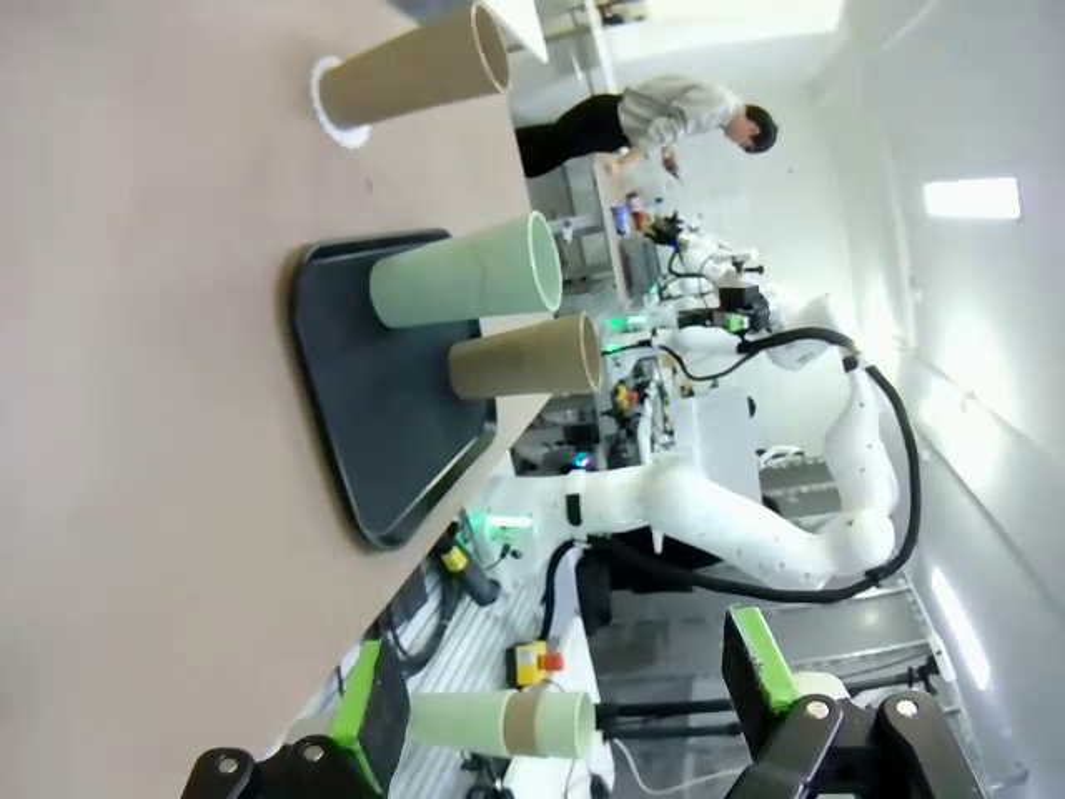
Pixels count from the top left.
Q: Quick check: is the cup at (501, 270) narrow enough for fingers that open to 16 cm?
A: Yes.
Q: right or left: to end up in the horizontal centre of the frame, which way does the white coaster at (353, 137) move?
A: Right.
Q: If the cup at (501, 270) is your reference, is the white coaster at (353, 137) up or down in this image?
A: Up.
